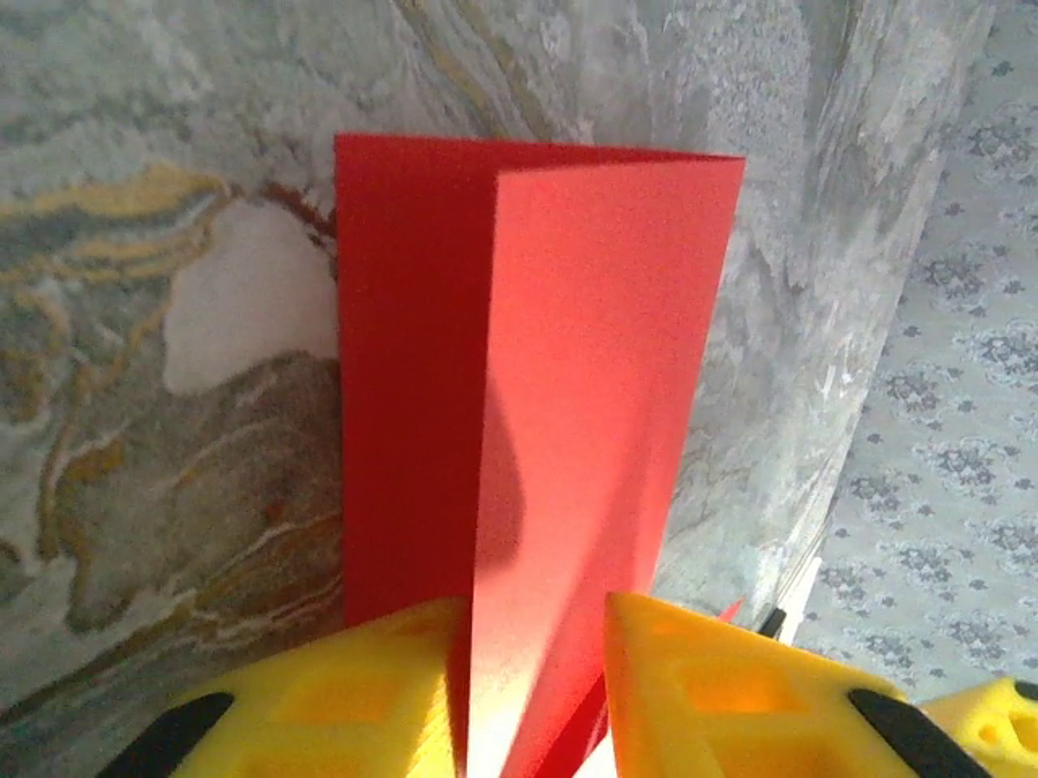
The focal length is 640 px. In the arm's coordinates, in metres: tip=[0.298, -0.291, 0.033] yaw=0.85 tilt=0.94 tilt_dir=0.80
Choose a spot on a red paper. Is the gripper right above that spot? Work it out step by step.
Red paper: at (527, 284)
Where the gripper would land: (439, 573)
Error right in the image: about -0.006 m (measured parallel to the ground, though from here the point appears right of the landing spot)
Error up in the image: about 0.054 m
Image right, in the arm's axes = (cos(yaw), sin(yaw)) = (cos(0.85), sin(0.85)) = (0.660, 0.751)
Image up, in the arm's axes = (-sin(yaw), cos(yaw)) = (-0.751, 0.660)
Move = error right * image right + error up * image up = -0.006 * (0.660, 0.751) + 0.054 * (-0.751, 0.660) = (-0.045, 0.031) m
New position = tip + move = (0.298, -0.291) + (-0.045, 0.031) = (0.253, -0.260) m
Distance to move = sqrt((-0.045)^2 + 0.031^2) = 0.055 m
Lined up (within 0.02 m)? 0.055 >= 0.02, so no
